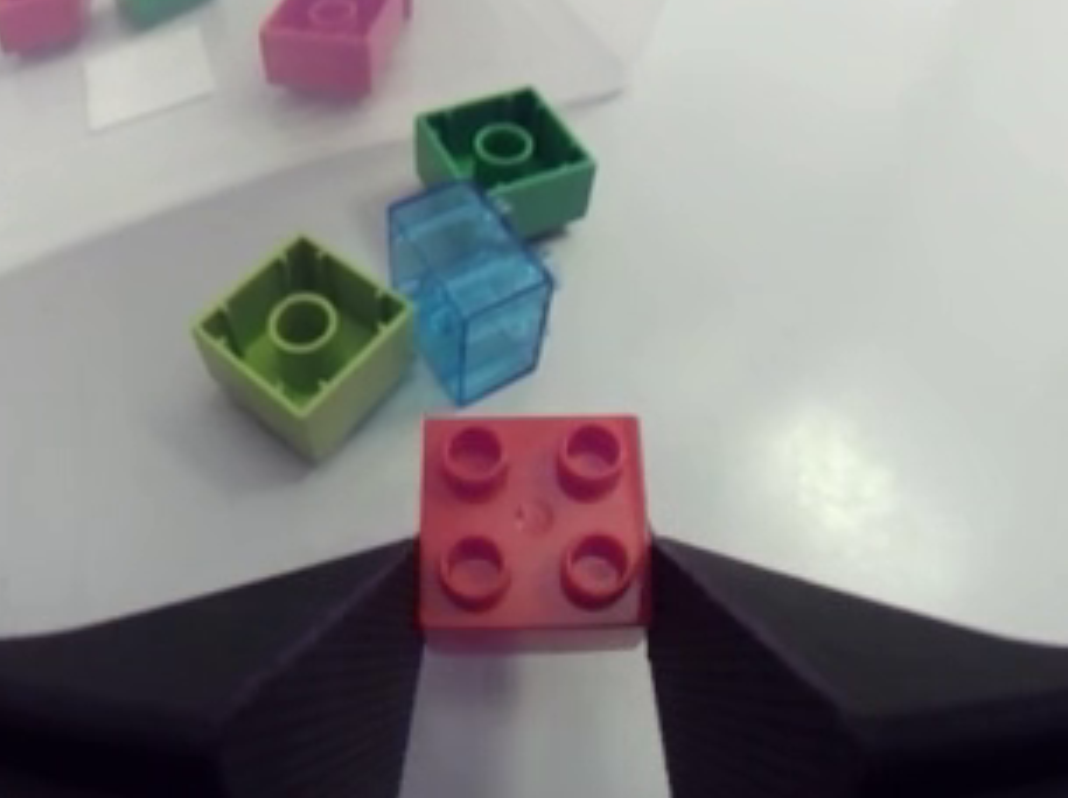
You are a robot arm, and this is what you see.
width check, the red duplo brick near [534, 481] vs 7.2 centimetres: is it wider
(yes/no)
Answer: no
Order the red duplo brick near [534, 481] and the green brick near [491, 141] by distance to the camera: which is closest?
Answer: the red duplo brick
